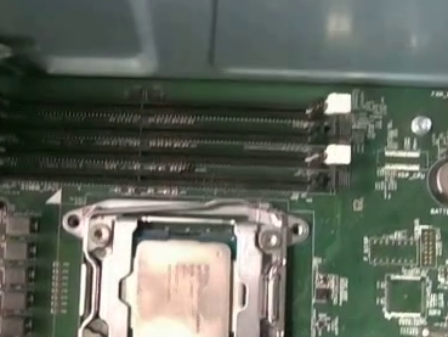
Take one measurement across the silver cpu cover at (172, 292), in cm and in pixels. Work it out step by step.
Real size ≈ 8.3 cm
Edges: (81, 290), (285, 295)
Size in the image = sqrt((285 - 81)^2 + (295 - 290)^2) = 204 px
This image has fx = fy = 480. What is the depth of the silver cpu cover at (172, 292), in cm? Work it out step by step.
Distance = focal length * real size / size in the image = 480 * 8.3 / 204 = 19.5 cm
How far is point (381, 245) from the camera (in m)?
0.201
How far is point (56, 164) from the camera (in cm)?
20.6
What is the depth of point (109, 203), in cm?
20.3
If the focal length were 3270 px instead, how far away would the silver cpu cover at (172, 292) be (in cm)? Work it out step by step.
Distance = focal length * real size / size in the image = 3270 * 8.3 / 204 = 133.0 cm
